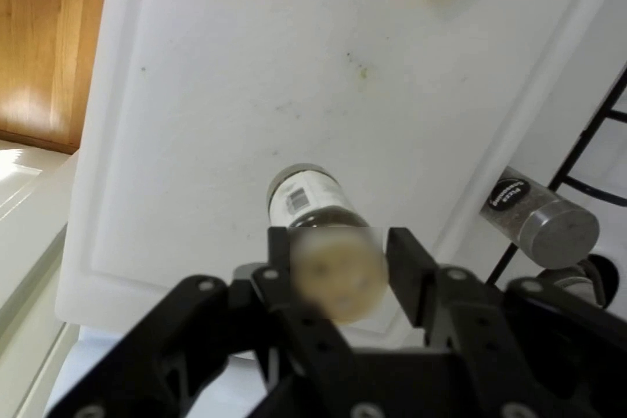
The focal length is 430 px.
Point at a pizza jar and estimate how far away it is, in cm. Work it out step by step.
Pixel: (537, 217)
Endpoints: (522, 252), (556, 194)
Size in pixels = √((556 − 522)² + (252 − 194)²) = 67 px
Actual size ≈ 4.4 cm
Depth = focal length × actual size / size in pixels = 430 × 4.4 / 67 = 28.2 cm
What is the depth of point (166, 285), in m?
0.33
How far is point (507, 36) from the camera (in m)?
0.27
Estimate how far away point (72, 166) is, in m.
0.91
